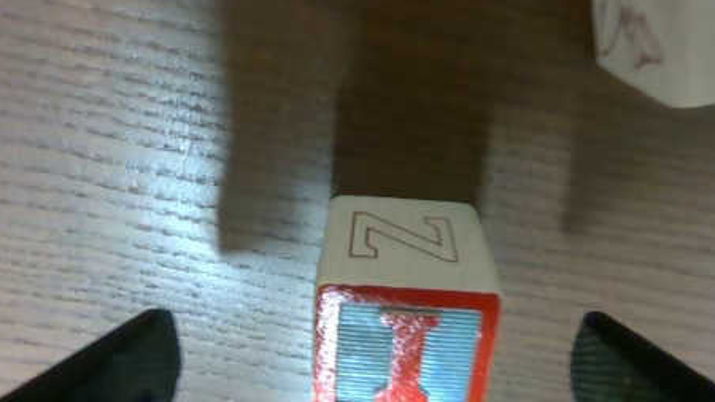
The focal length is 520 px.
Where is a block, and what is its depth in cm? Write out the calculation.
Position in the image: (407, 296)
Edges: (316, 306), (498, 319)
Apparent span = √((498 - 316)² + (319 - 306)²) = 182 px
Actual span ≈ 2.9 cm
Depth = focal length · actual span / apparent span = 520 · 2.9 / 182 = 8.3 cm
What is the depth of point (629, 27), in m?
0.08
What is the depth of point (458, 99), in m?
0.10
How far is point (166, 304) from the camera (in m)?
0.12
